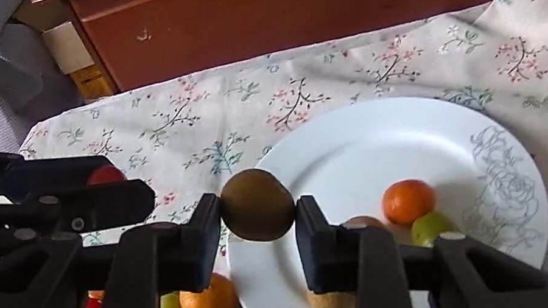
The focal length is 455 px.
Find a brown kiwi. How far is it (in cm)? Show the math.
Location: (260, 214)
Edges: (229, 179), (283, 235)
Size in pixels = sqrt((283 - 229)**2 + (235 - 179)**2) = 78 px
True size ~ 2.5 cm
Depth = focal length * true size / size in pixels = 455 * 2.5 / 78 = 14.6 cm
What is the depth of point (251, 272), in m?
0.266
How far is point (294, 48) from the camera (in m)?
0.433
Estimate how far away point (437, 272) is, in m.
0.082
